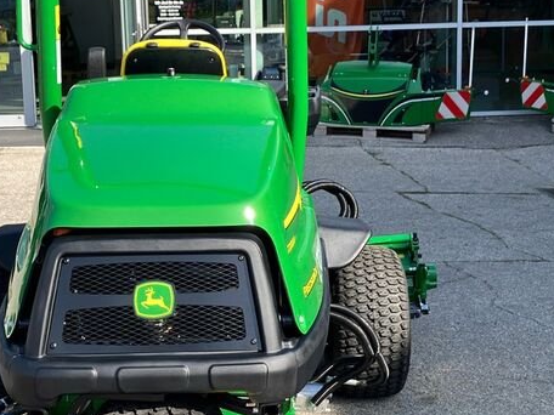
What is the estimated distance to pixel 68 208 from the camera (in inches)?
124

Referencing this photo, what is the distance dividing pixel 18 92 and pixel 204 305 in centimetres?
1197

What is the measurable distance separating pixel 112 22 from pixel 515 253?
1248cm

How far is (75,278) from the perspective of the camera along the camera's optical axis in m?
3.11

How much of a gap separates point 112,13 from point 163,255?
15.8 m

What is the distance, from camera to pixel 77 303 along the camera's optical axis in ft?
10.2

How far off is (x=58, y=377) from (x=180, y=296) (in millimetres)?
392

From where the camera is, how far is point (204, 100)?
3.81 meters

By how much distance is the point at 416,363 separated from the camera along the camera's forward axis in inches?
205

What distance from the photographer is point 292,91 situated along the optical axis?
4213 millimetres

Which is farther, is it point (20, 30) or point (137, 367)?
point (20, 30)

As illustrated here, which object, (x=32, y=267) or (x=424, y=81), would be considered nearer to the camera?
(x=32, y=267)

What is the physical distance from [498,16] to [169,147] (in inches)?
475

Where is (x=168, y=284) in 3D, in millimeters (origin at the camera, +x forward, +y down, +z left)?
(3095, 211, 297)

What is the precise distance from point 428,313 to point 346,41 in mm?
9458

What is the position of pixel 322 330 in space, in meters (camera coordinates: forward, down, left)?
(3.44, 0.37, -0.14)

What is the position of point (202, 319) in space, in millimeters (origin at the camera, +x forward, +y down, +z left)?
(3112, 309, 206)

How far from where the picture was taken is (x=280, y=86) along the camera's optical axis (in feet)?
15.9

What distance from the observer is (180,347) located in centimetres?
308

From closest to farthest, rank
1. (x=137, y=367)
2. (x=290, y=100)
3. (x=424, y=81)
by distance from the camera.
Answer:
(x=137, y=367)
(x=290, y=100)
(x=424, y=81)

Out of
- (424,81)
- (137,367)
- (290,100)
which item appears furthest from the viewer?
(424,81)

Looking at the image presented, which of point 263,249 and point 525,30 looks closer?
point 263,249

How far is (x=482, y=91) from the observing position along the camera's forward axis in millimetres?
14936
